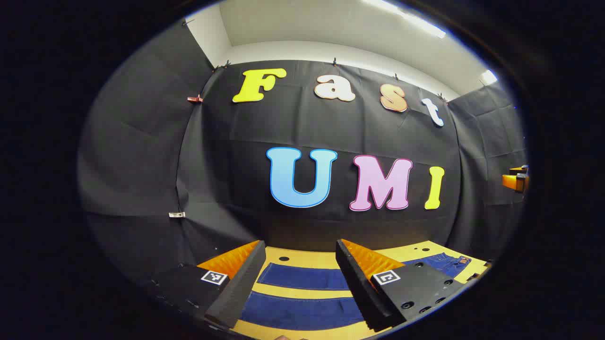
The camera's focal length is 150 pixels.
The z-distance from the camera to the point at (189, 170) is 27.6 in.
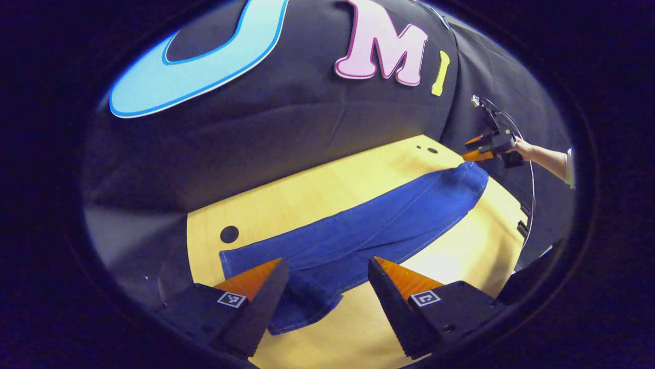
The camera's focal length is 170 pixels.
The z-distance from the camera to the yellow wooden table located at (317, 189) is 18.1 in.
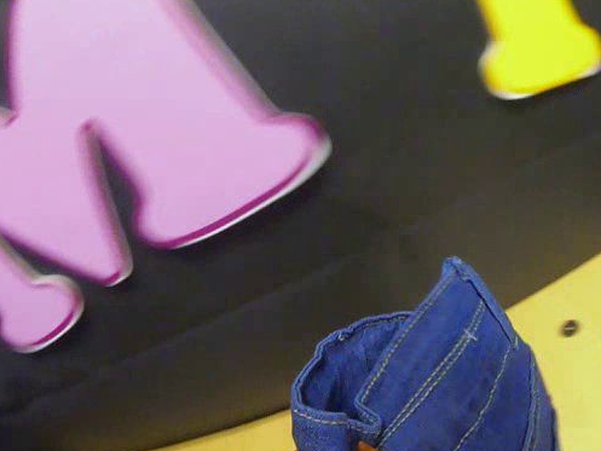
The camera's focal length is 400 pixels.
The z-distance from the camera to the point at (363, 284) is 15.6 in.
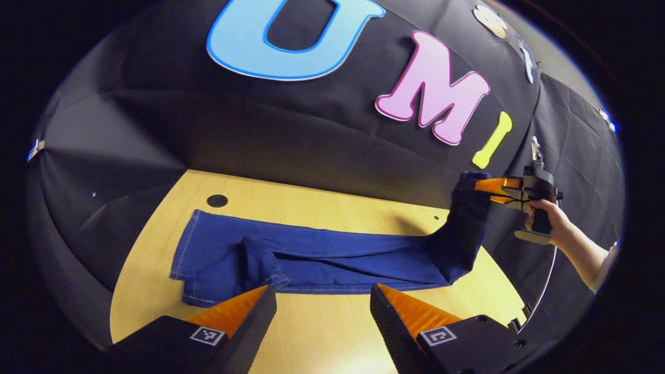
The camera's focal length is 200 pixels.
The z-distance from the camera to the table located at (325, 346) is 8.6 in.
